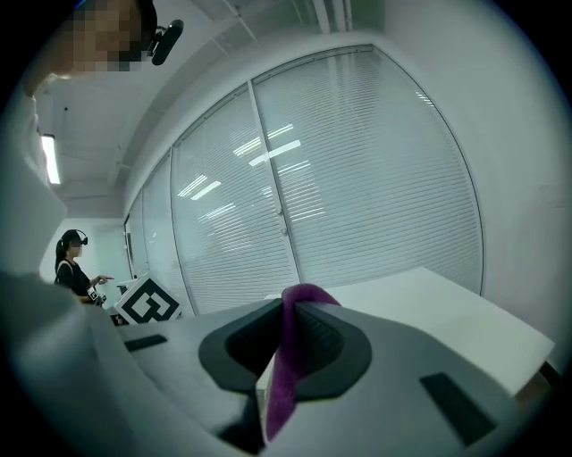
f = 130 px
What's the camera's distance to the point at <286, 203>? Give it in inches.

27.4

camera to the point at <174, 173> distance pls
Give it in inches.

41.6

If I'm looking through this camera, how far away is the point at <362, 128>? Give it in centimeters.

53.2

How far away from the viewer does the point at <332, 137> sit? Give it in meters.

0.588

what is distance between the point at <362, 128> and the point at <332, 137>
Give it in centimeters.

16.0

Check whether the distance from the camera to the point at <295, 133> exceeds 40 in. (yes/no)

No

